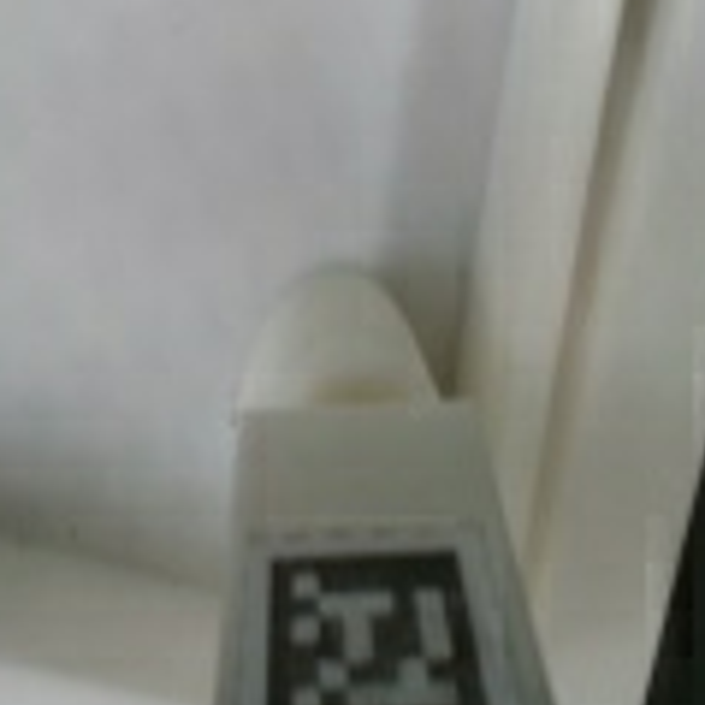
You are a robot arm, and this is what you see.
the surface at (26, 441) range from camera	153 mm
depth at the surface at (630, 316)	136 mm
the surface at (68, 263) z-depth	150 mm
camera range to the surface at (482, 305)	155 mm
